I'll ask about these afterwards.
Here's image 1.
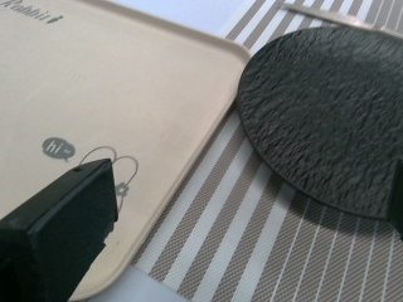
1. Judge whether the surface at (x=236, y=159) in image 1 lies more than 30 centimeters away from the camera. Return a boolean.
false
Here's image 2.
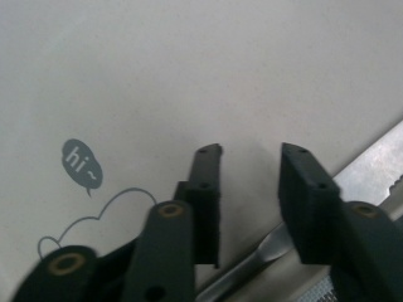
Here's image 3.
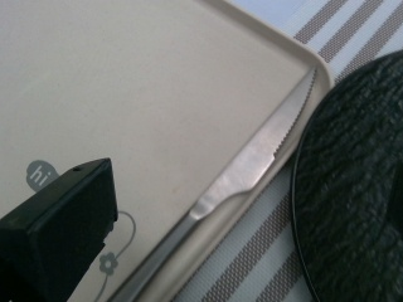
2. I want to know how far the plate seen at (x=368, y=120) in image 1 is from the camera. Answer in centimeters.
23.0 centimeters, roughly.
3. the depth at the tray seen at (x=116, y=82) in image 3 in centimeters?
About 20.8 centimeters from the camera.
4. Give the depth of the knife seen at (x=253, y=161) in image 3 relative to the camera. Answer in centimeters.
That's 16.8 centimeters.
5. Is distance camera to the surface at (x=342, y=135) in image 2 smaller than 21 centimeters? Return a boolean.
true
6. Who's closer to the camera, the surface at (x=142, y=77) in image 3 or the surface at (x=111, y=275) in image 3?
The surface at (x=111, y=275) in image 3 sits closer.
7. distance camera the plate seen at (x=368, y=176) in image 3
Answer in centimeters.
It's roughly 14.9 centimeters from the lens.
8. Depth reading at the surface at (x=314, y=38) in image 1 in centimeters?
Estimated at 27.6 centimeters.
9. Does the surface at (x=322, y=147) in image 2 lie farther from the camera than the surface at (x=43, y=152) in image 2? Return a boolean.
false
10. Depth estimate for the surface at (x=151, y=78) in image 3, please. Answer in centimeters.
It's roughly 20.5 centimeters from the lens.
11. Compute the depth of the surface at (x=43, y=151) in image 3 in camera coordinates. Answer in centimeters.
19.6 centimeters.
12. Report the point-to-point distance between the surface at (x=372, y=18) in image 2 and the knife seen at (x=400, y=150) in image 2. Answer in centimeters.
That's roughly 6.3 centimeters.
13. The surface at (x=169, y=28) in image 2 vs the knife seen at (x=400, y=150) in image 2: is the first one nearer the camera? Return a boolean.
false
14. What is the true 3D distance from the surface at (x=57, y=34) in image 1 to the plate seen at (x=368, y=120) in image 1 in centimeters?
Around 34.3 centimeters.
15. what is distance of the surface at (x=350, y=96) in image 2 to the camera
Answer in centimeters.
Depth: 12.1 centimeters.
